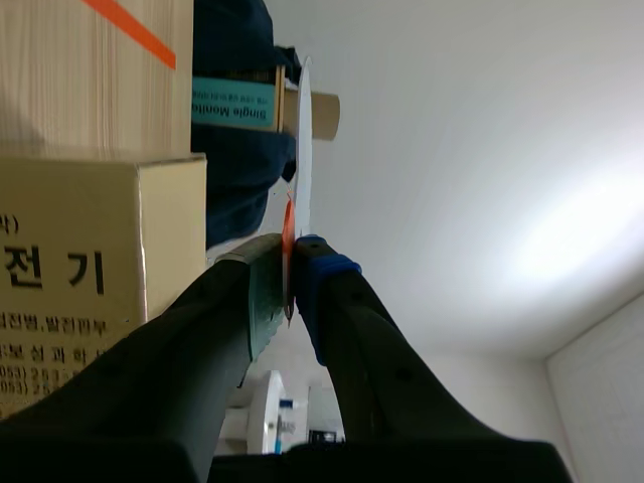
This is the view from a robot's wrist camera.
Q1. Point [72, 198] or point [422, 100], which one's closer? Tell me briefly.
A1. Point [72, 198].

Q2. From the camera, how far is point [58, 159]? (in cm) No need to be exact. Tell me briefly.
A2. About 16 centimetres.

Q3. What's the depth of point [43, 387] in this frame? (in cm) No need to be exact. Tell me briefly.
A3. About 19 centimetres from the camera.

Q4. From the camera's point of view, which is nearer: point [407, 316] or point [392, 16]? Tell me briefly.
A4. Point [392, 16] is nearer the lens.

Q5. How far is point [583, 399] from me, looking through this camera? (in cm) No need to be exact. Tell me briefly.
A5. 225 centimetres or so.

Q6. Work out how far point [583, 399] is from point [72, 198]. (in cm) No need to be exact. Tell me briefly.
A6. Around 278 centimetres.

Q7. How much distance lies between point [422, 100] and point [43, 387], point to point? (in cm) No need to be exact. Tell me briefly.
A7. Approximately 110 centimetres.

